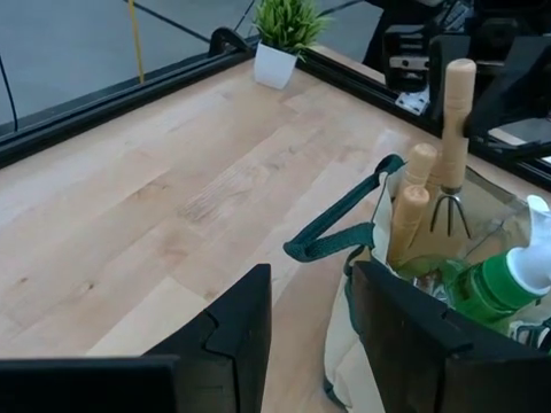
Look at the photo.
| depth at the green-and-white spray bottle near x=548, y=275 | 188 mm |
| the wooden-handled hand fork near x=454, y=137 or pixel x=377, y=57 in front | the wooden-handled hand fork near x=454, y=137 |
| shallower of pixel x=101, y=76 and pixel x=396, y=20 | pixel x=396, y=20 |
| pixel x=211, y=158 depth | 468 mm |
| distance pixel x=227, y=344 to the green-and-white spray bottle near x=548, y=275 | 195 mm |
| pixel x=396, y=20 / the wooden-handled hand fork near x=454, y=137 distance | 839 mm |
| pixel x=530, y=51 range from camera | 241 mm |
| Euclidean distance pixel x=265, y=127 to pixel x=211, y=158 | 120 mm |
